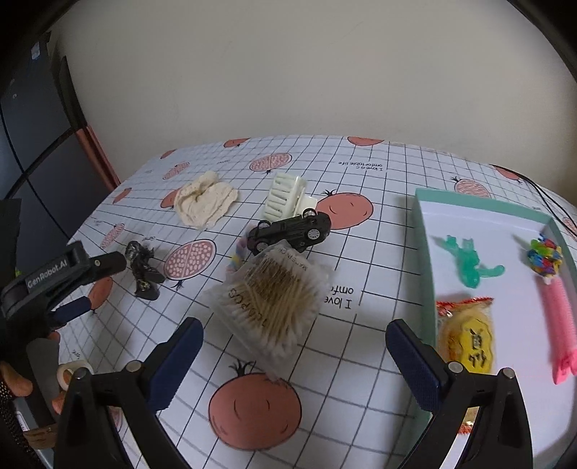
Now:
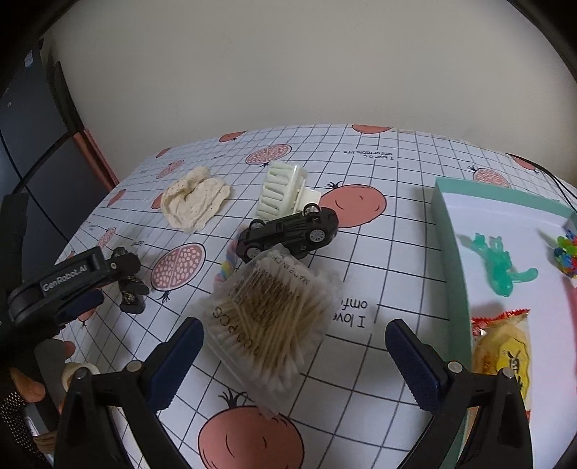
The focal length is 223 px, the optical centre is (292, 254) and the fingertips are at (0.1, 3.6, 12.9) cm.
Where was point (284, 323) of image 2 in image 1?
[286, 301]
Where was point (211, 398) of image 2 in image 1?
[222, 369]
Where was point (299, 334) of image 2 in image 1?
[298, 311]
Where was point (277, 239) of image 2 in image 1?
[281, 236]
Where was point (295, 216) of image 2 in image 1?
[296, 218]
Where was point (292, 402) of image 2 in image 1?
[291, 368]
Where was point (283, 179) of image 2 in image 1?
[286, 187]
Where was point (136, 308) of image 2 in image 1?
[151, 294]
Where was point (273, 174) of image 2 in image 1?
[277, 182]
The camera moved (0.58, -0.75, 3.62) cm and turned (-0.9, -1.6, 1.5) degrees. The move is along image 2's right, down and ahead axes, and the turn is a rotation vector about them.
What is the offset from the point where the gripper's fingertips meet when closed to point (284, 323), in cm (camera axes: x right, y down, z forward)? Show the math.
In image 1: (286, 301)
Lens distortion: small
Corrected for the turn = (286, 301) rotated by (0.9, 1.6, -1.5) degrees = (293, 297)
Parallax in y = 297 - 323 = -26 px
Pixels from centre = 297 - 254 = 43 px
Depth = (focal length * move down - pixels from centre * move ahead) / parallax = (223 * (-0.75) - 43 * 3.62) / (-26) = (-167.25 - 155.66) / (-26) = -322.91 / (-26) = 12.4 cm
Right of the camera: about -0.5 cm
Down from the camera: about 4.0 cm
From the fingertips = (right, down, depth) - fingertips = (-0.5, 4.0, 12.4) - (0.1, 3.6, 12.9) = (-0.6, 0.4, -0.5) cm
Between the fingers? yes
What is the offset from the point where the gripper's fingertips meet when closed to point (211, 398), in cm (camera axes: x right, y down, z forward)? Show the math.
In image 1: (222, 369)
Lens distortion: too large to triangulate
Depth by eye: about 12.0 cm
Right of the camera: about -5.5 cm
Down from the camera: about 9.7 cm
From the fingertips = (right, down, depth) - fingertips = (-5.5, 9.7, 12.0) - (0.1, 3.6, 12.9) = (-5.6, 6.1, -0.9) cm
Between the fingers? no
